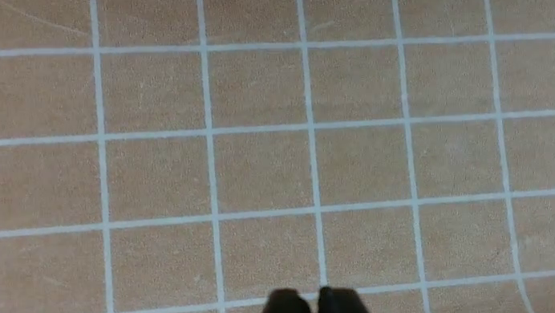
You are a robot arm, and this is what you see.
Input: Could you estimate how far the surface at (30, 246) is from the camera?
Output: About 316 millimetres
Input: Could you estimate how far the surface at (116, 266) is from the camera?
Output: About 321 millimetres
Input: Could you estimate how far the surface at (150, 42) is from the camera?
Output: About 335 millimetres
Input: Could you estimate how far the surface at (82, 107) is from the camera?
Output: About 327 millimetres
